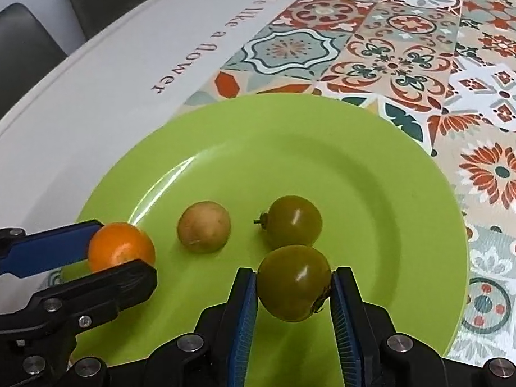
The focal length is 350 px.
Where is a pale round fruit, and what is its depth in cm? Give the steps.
Position in the image: (202, 229)
Edge pixels: (204, 201), (204, 253)
Apparent size = 253 - 201 = 52 px
Physical size ~ 2.6 cm
Distance from the camera = focal length * physical size / apparent size = 350 * 2.6 / 52 = 17.5 cm
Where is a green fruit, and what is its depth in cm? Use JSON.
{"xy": [293, 274], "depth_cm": 11.1}
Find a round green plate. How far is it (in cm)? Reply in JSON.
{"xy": [393, 222], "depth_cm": 16.9}
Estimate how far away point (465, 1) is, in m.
0.356
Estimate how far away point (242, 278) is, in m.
0.111
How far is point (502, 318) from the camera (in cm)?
13.9
